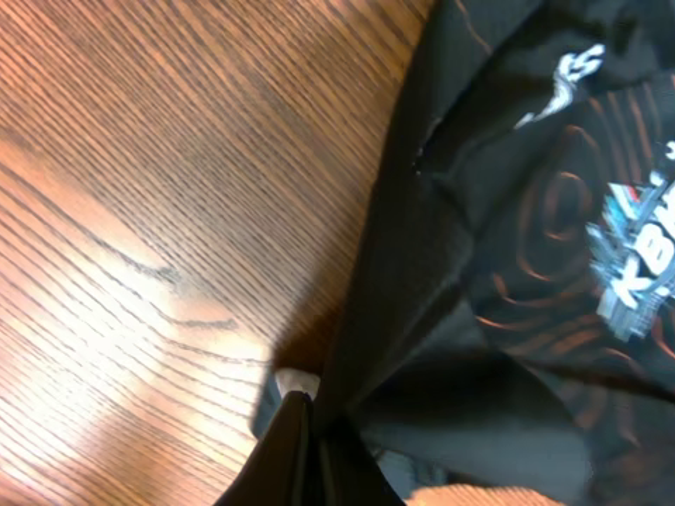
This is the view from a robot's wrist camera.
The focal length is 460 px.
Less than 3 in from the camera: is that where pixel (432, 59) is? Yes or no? no
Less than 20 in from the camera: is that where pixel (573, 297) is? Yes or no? yes
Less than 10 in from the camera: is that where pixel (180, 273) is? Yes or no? yes
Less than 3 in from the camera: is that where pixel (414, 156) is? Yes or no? no
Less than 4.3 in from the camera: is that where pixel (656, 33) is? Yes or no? no
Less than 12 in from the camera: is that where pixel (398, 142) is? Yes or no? yes
